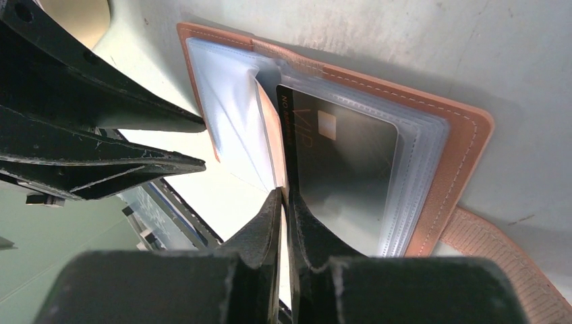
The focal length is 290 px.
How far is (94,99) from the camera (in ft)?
0.560

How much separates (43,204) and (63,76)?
81mm

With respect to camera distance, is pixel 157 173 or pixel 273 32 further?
pixel 157 173

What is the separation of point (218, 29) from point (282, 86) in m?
0.051

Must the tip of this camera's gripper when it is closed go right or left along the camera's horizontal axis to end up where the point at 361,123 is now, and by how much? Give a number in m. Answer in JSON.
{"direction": "right", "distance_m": 0.029}

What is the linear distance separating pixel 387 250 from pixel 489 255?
43 millimetres

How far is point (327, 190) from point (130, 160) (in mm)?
112

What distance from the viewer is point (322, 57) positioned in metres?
0.113

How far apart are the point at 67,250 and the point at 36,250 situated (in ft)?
0.393

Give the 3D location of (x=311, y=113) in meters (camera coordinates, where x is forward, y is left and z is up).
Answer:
(0.124, -0.010, 0.021)

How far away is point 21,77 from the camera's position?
143 mm

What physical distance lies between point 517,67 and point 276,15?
0.277ft

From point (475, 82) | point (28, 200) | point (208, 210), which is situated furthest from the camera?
point (208, 210)

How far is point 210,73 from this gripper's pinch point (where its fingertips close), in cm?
7.6

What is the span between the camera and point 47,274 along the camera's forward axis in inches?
49.94

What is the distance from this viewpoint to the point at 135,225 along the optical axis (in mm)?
938

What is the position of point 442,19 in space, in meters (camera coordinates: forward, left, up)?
(0.079, -0.042, 0.039)

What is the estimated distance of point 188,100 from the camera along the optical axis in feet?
0.706

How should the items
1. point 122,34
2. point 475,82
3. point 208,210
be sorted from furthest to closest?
point 208,210
point 122,34
point 475,82

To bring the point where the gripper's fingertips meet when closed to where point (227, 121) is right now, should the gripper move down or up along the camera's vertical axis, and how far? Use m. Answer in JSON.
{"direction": "up", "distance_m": 0.041}

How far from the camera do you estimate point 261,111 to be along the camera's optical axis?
146mm

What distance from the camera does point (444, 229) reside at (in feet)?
0.378

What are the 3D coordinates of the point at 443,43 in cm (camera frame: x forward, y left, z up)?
(8.2, -4.4, 3.4)

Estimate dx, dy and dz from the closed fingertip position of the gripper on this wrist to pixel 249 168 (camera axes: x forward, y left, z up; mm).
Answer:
(35, 23, 13)

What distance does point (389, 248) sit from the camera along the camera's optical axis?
13.6 cm

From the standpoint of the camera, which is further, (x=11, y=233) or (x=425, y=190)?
(x=11, y=233)

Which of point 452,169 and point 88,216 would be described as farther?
point 88,216
